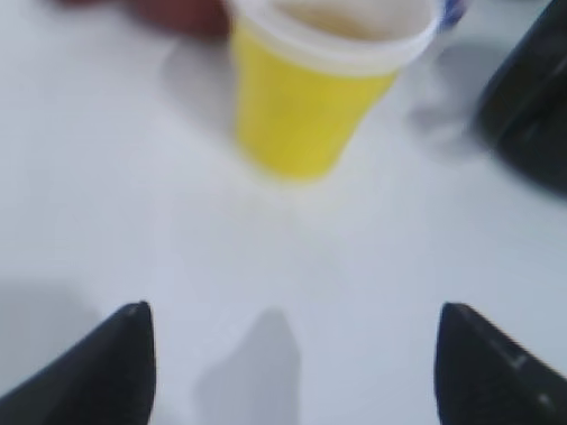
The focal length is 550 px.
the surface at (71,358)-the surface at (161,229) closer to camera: the surface at (71,358)
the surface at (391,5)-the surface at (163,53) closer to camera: the surface at (391,5)
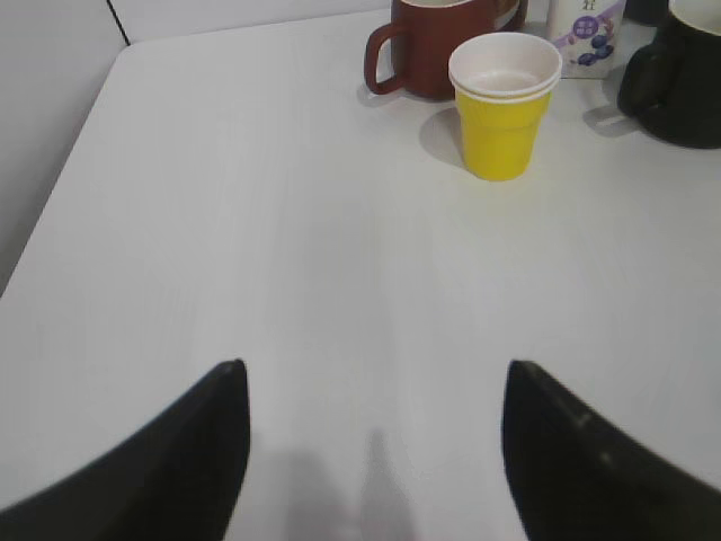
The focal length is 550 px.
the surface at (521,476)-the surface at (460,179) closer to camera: the surface at (521,476)
